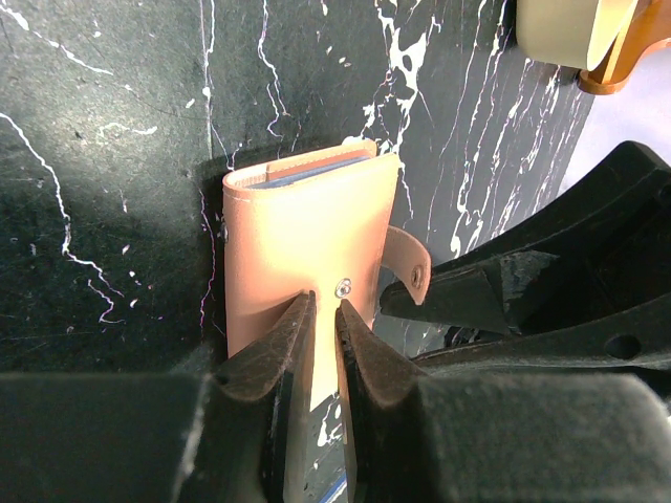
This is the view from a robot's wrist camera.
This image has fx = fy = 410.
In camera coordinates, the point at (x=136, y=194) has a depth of 3.9 inches.
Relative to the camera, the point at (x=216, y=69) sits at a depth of 4.0 inches.
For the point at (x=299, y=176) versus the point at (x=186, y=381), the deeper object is the point at (x=299, y=176).
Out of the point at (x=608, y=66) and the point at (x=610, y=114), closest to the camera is the point at (x=608, y=66).
